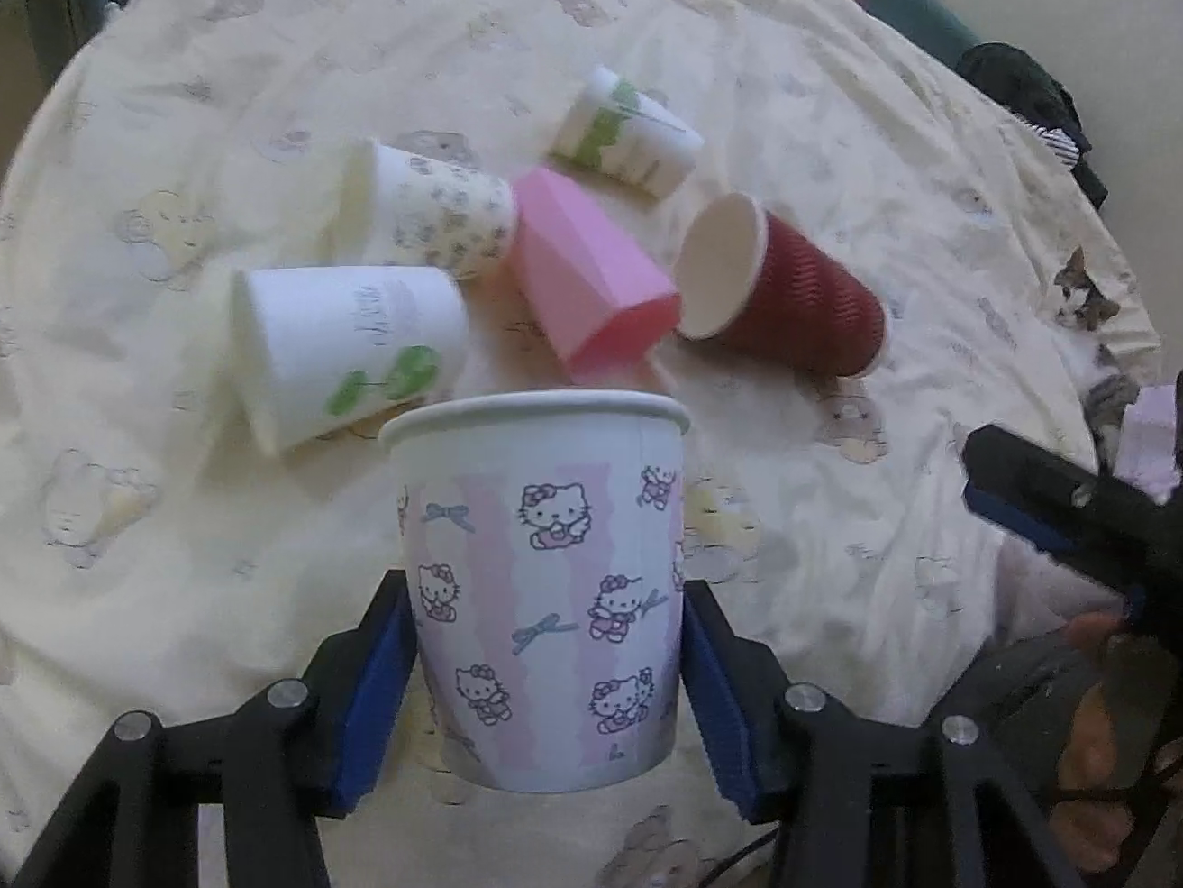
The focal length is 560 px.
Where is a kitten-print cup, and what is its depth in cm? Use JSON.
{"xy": [539, 507], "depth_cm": 8.8}
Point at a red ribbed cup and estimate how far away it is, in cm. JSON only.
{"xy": [759, 291], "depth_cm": 24.5}
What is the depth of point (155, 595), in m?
0.16
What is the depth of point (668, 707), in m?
0.10
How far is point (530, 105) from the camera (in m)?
0.34
